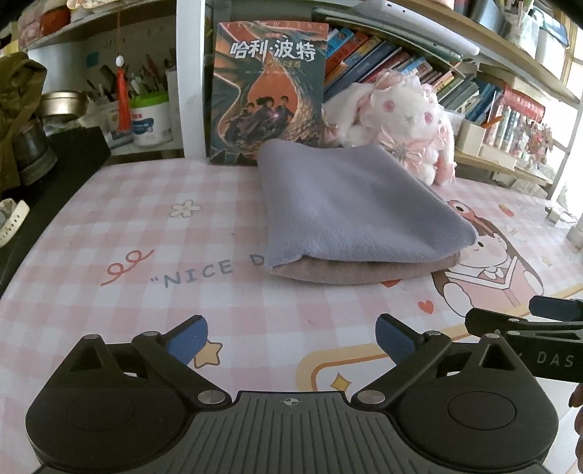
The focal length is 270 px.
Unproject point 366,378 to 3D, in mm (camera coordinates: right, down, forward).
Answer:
(51, 88, 169)

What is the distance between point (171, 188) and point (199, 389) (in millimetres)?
327

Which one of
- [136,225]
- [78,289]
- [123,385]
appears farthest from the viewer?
[136,225]

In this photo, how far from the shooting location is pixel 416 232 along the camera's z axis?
0.21 metres

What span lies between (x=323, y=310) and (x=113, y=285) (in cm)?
18.7

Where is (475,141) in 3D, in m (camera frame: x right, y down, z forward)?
(0.395, -0.237, 0.454)

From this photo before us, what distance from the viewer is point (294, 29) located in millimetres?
284

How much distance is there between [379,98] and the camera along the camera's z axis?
0.33 m

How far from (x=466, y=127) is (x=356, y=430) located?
0.61 metres

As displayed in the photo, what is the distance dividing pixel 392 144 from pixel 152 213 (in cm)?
33.4

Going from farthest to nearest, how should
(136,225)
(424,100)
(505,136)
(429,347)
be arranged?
(505,136)
(424,100)
(136,225)
(429,347)

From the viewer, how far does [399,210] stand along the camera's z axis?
23.3 centimetres

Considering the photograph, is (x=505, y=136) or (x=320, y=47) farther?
(x=505, y=136)

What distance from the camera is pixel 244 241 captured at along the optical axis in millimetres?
265

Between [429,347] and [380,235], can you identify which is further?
[380,235]

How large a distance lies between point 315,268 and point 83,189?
1.250 ft

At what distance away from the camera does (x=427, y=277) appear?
9.73 inches

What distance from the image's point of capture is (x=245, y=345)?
0.18m

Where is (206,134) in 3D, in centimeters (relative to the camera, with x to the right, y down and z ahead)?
(-13.5, -18.2, 38.4)

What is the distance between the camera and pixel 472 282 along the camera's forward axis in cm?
24.6

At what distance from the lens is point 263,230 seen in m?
0.28

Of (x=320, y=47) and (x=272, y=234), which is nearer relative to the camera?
(x=272, y=234)

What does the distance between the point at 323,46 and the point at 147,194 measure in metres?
0.31
